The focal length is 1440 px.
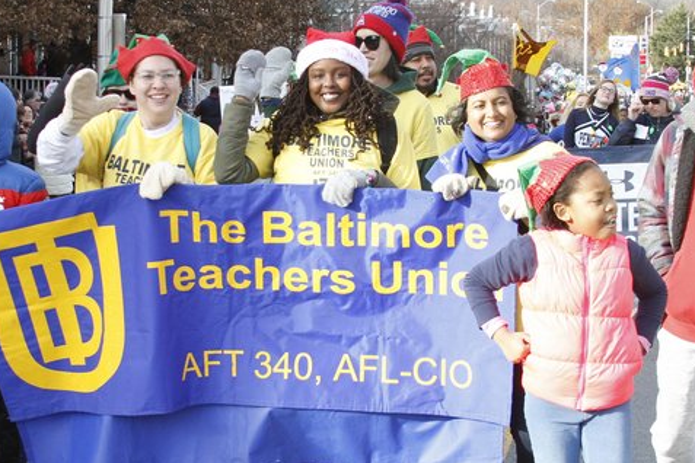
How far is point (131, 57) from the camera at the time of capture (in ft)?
19.6

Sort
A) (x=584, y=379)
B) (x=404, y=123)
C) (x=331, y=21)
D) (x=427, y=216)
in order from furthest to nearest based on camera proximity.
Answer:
1. (x=331, y=21)
2. (x=404, y=123)
3. (x=427, y=216)
4. (x=584, y=379)

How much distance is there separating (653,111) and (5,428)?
8728 mm

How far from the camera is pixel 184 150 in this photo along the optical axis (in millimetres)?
5853

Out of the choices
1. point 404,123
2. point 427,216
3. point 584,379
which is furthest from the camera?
point 404,123

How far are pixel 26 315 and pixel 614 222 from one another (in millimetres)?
2256

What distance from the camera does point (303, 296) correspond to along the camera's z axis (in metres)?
5.34

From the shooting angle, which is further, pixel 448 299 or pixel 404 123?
pixel 404 123

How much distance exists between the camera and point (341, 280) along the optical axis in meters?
5.30

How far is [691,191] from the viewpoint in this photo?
4953mm

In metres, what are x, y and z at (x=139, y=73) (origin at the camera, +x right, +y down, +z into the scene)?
(-0.84, -0.64, 5.81)

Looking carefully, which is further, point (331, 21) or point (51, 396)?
point (331, 21)

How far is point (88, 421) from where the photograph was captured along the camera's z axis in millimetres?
5415

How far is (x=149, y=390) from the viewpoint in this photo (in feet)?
17.4

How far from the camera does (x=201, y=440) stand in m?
5.39

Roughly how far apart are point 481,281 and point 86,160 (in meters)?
2.07

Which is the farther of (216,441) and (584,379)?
(216,441)

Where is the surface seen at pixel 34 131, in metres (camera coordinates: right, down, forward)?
(-1.91, -0.61, 8.82)

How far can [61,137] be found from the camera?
5704 millimetres

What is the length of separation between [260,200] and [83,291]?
2.46 ft

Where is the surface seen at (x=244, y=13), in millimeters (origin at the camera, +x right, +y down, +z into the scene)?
(-1937, -4080, 26957)

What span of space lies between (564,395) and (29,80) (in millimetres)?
25648

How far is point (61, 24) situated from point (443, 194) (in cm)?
2168
